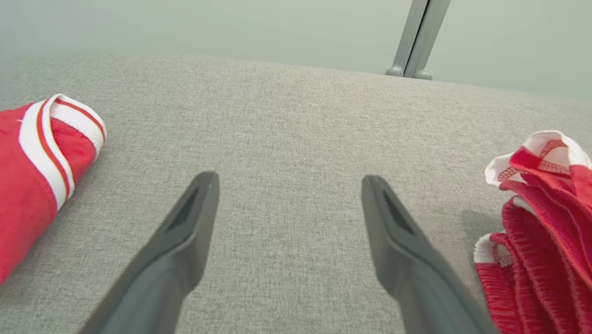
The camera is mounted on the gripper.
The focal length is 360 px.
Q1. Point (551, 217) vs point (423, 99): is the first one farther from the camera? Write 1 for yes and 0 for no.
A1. 0

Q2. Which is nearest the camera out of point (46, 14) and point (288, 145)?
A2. Point (288, 145)

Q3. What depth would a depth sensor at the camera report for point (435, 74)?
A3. 817 mm

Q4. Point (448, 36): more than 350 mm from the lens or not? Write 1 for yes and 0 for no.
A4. 1

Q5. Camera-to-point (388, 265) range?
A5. 85 mm

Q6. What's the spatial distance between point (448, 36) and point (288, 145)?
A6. 623 mm

